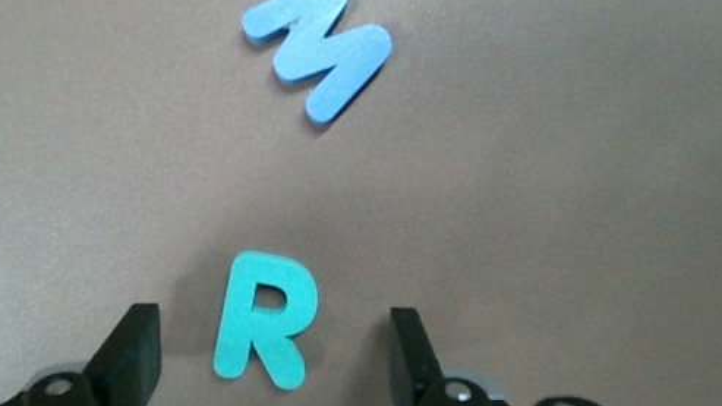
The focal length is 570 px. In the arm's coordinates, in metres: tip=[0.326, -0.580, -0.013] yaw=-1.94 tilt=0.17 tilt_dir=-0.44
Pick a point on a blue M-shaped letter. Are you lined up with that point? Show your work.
Blue M-shaped letter: at (319, 49)
Going straight down, the gripper lands at: (273, 348)
Offset right in the picture ≈ 0.015 m
Offset up in the picture ≈ 0.085 m
Picture right, in the arm's axes = (cos(yaw), sin(yaw)) = (cos(-1.94), sin(-1.94)) = (-0.361, -0.933)
Picture up, in the arm's axes = (-sin(yaw), cos(yaw)) = (0.933, -0.361)
Move = offset right · picture right + offset up · picture up = 0.015 · (-0.361, -0.933) + 0.085 · (0.933, -0.361) = (0.074, -0.045) m
New position = tip + move = (0.326, -0.580) + (0.074, -0.045) = (0.400, -0.625) m
Length of the move = √(0.074² + (-0.045)²) = 0.087 m
Lined up (within 0.02 m)? 0.087 ≥ 0.02, so no
